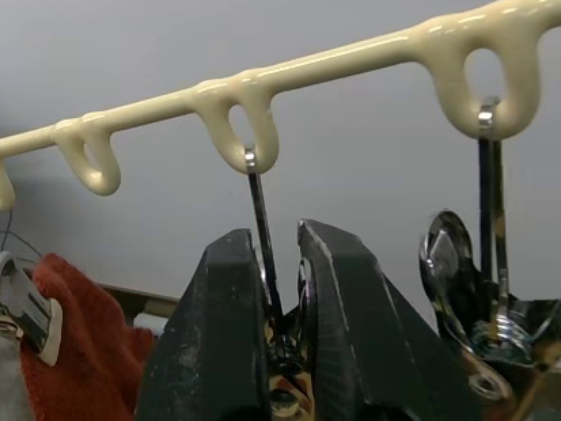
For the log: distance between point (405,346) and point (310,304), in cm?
2.4 cm.

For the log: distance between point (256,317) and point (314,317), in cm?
2.1 cm.

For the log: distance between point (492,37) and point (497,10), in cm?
0.4 cm.

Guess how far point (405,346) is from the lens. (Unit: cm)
6.8 cm.

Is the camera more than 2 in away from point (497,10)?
Yep.

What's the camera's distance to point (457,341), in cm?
9.5 cm.

